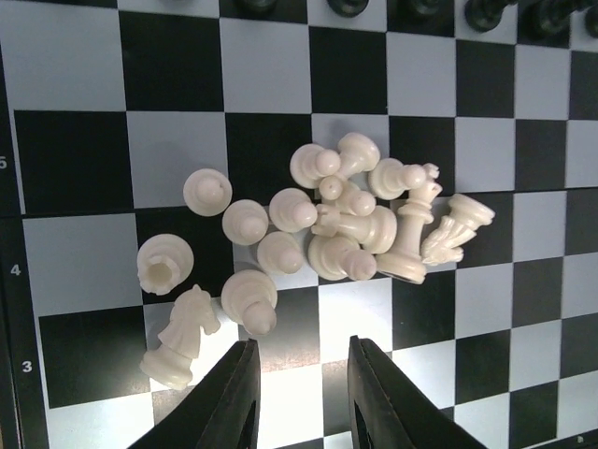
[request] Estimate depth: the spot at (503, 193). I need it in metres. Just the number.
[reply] 0.163
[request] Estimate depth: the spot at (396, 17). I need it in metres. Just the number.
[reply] 0.141
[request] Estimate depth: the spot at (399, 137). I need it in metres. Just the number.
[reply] 0.146
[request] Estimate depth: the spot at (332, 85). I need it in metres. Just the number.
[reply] 0.136
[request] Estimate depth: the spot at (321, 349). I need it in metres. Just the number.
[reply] 0.144
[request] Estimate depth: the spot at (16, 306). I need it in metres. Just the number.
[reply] 0.115
